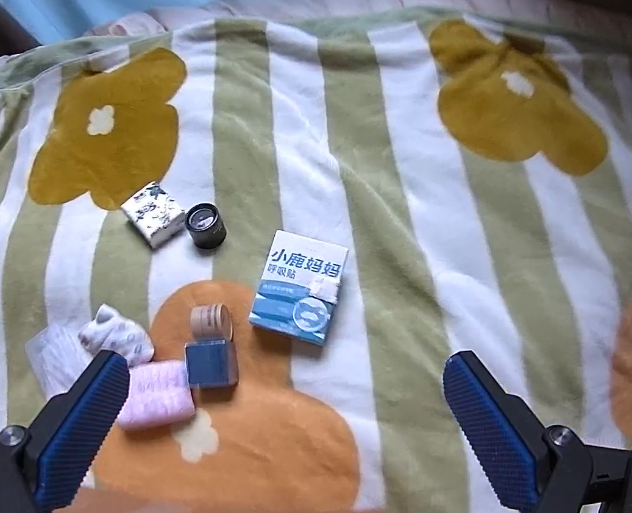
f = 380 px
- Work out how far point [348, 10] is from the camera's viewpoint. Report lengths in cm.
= 51.1
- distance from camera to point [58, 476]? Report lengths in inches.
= 2.3
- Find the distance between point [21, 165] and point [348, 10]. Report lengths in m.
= 0.571
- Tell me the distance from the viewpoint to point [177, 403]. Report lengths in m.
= 0.285
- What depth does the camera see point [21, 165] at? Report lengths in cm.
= 42.1
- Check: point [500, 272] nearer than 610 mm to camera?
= Yes
